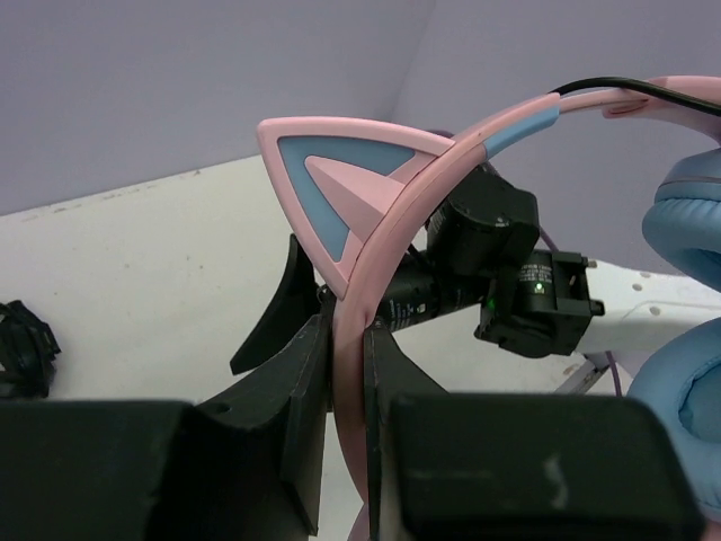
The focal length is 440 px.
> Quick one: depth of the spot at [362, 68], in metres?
Maybe 0.898 m.
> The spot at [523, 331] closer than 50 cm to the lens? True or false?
true
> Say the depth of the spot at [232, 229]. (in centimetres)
Close to 76.9 cm.
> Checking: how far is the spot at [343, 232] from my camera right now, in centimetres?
Close to 12.9 cm.
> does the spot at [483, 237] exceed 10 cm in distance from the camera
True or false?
true
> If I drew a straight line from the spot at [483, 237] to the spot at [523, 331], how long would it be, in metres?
I'd say 0.089 m.
